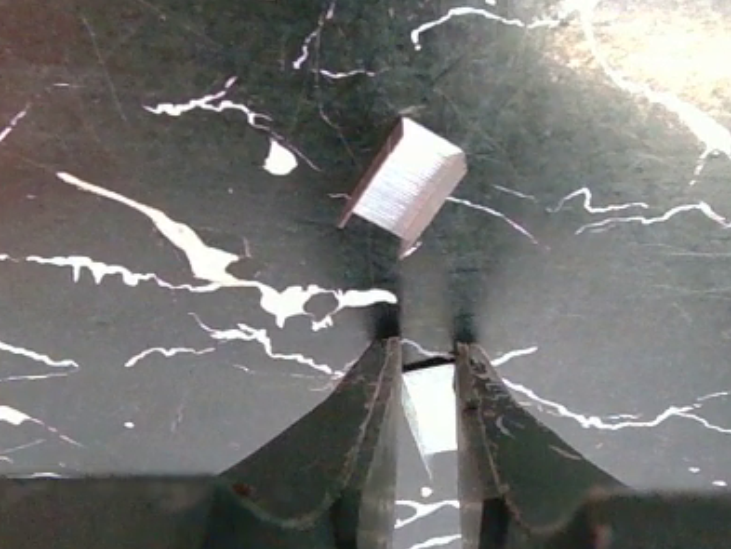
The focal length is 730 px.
Can you estimate how far pixel (90, 53) is from pixel (123, 337)?
A: 3.2 centimetres B: 0.9 centimetres C: 5.9 centimetres D: 1.7 centimetres
C: 5.9 centimetres
Where along the depth axis is pixel (34, 352), counting from the camera?
A: 7.2 centimetres B: 1.5 centimetres C: 15.7 centimetres D: 3.3 centimetres
C: 15.7 centimetres
Give me the depth of pixel (90, 53).
A: 12.0 centimetres B: 55.3 centimetres C: 25.8 centimetres D: 5.6 centimetres
A: 12.0 centimetres
How much is the distance from pixel (237, 291) to pixel (136, 252)?
2.0 centimetres
distance from camera to pixel (598, 374)?
A: 8.5 centimetres B: 15.4 centimetres
B: 15.4 centimetres
How far does pixel (136, 252) lie from the point of view of this shot?
A: 8.9 centimetres B: 14.2 centimetres
B: 14.2 centimetres
How far does the camera sit from pixel (252, 201)?
A: 25.2 centimetres B: 13.4 centimetres
B: 13.4 centimetres
